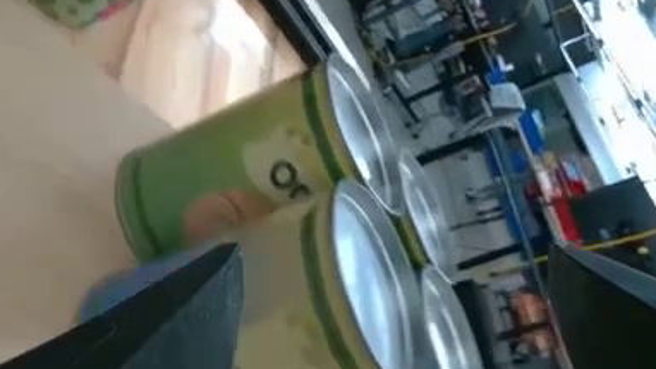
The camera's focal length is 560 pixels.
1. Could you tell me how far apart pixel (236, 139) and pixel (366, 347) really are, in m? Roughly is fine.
About 0.1 m
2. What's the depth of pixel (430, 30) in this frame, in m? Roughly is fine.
About 4.2 m
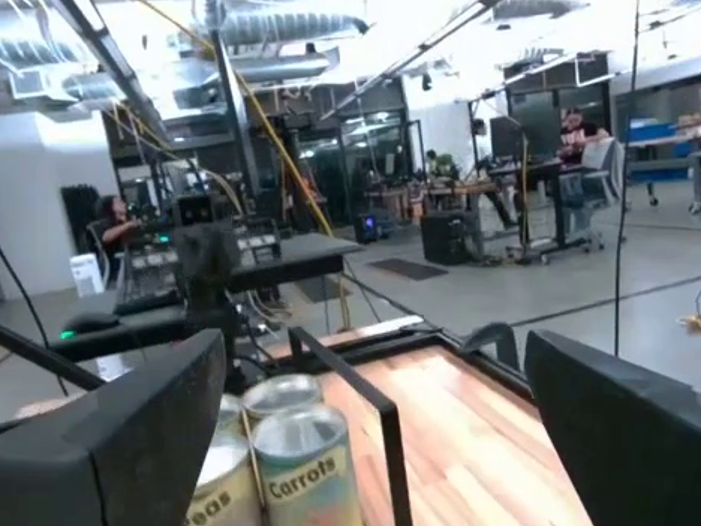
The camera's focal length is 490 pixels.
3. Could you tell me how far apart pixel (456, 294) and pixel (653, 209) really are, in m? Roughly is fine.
About 3.0 m
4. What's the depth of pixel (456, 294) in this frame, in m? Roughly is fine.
About 3.8 m
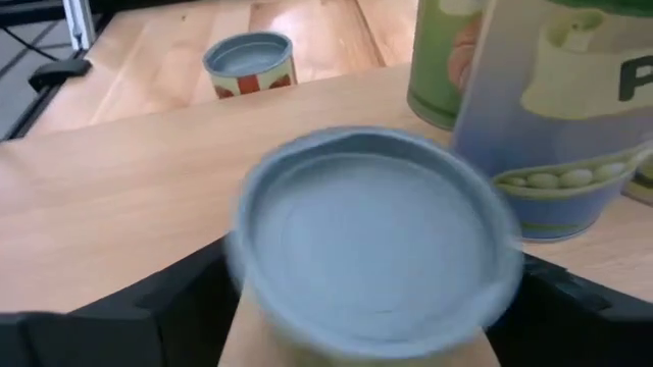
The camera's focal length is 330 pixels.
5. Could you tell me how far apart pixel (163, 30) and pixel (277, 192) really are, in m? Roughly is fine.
About 0.4 m
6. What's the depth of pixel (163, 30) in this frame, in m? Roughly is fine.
About 0.4 m
